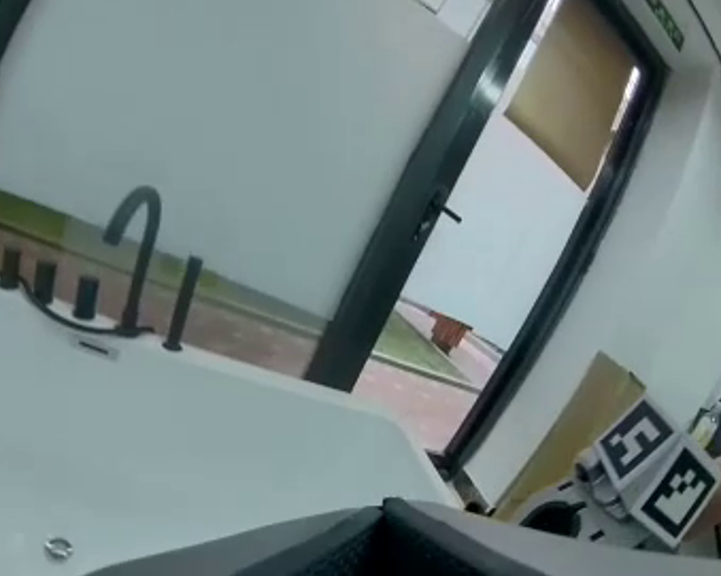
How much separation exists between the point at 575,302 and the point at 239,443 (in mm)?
1457

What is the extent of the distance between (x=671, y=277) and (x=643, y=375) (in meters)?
0.495

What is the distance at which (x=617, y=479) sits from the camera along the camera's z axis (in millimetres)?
162

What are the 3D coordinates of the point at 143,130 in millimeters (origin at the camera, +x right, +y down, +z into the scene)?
(-659, -505, 874)

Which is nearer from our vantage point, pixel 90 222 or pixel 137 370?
pixel 137 370

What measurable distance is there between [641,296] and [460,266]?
80.9 cm

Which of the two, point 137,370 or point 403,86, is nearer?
point 137,370

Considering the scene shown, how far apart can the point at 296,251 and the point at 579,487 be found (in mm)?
1007

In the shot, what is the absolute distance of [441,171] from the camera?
3.626ft

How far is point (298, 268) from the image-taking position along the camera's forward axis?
1.095 meters

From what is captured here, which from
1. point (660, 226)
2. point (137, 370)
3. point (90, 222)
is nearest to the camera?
point (137, 370)

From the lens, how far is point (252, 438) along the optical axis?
0.611 m

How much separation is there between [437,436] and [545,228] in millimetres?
1267

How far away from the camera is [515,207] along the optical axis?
3.998 feet

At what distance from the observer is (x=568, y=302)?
4.347 feet

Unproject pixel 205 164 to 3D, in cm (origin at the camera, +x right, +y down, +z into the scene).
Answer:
(-47.6, -39.3, 94.9)

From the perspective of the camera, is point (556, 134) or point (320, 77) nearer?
point (320, 77)

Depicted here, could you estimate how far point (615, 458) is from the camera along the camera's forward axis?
176mm

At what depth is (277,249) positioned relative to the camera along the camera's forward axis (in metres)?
1.065

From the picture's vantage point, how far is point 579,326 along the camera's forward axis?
1.249 meters

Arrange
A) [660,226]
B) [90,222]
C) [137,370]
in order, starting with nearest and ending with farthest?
[137,370]
[90,222]
[660,226]

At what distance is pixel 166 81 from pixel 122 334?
0.802 metres

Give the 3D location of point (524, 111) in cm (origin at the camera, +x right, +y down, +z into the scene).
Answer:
(61.6, -70.9, 112.6)
